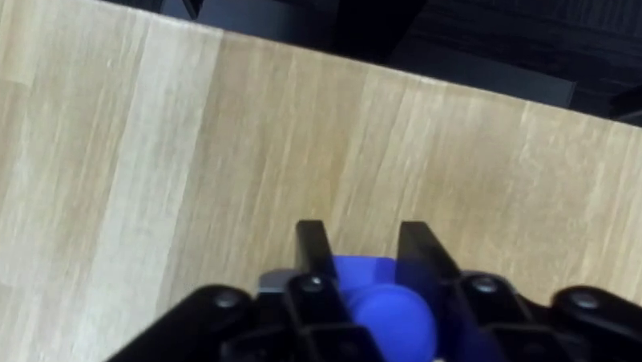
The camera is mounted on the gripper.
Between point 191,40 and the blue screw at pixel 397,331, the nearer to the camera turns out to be the blue screw at pixel 397,331.
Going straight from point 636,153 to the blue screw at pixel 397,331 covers 5.2 in.
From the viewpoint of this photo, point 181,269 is 8.6 in away.
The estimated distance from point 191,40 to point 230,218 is 2.7 in.
